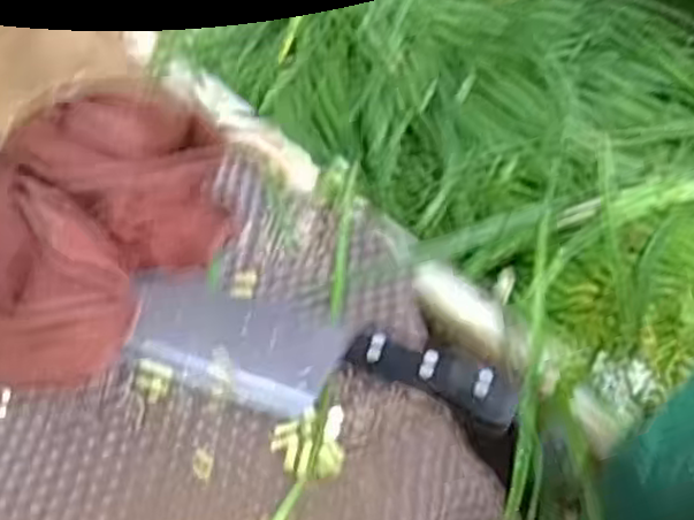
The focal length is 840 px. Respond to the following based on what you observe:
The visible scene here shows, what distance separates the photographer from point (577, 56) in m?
0.73

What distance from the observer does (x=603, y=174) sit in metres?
0.58

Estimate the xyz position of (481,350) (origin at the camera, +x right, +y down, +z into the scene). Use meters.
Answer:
(0.082, 0.055, 0.516)

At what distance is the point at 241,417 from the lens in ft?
1.51

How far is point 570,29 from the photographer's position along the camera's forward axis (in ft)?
2.51

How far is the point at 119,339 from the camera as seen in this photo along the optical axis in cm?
49.5

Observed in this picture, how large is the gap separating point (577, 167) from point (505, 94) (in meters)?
0.10

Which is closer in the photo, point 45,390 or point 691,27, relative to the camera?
point 45,390

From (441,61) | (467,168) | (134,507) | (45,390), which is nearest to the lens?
(134,507)

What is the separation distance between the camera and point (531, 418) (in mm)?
485

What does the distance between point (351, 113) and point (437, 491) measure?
36.1 centimetres

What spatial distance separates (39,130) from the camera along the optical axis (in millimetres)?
554

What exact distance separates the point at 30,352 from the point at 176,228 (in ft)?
0.38

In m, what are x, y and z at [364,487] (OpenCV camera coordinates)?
(0.009, 0.115, 0.428)

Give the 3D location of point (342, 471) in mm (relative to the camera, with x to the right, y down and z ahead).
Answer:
(-2, 109, 434)

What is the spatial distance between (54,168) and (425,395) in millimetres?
274

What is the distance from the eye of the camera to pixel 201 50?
2.517 ft

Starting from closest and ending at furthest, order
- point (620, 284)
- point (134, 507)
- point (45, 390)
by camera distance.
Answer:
point (134, 507) → point (45, 390) → point (620, 284)

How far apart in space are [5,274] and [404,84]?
36.0cm

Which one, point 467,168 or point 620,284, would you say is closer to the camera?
point 620,284

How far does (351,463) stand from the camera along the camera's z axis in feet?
1.44

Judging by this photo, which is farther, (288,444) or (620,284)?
(620,284)

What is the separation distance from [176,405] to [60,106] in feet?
0.74
